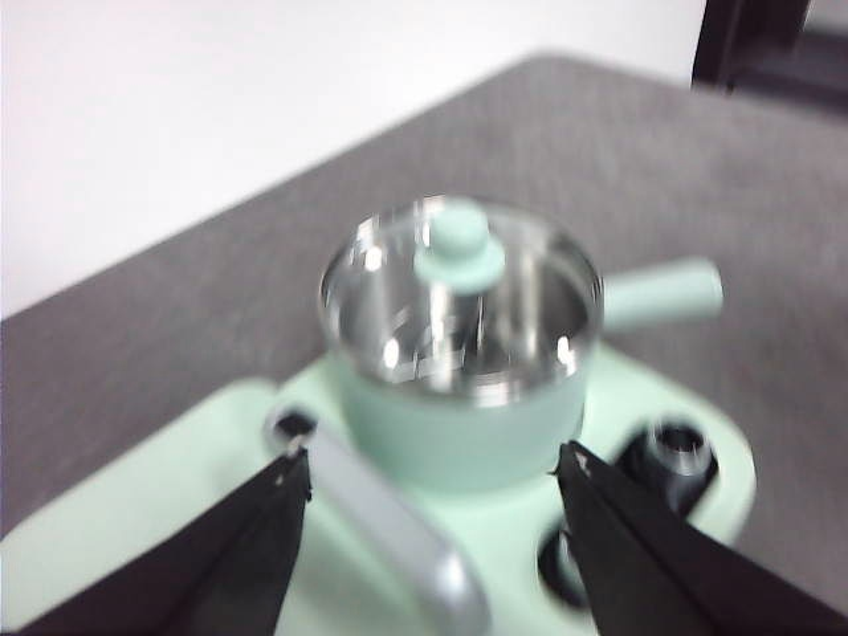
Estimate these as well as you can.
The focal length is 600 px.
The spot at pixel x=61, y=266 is 19 mm above the table.
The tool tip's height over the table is 255 mm.
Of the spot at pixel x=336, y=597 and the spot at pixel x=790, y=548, the spot at pixel x=790, y=548 is lower.
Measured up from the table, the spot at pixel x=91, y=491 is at 87 mm.
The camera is 360 mm above the table.
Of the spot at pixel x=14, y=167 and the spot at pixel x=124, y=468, the spot at pixel x=14, y=167 is higher.
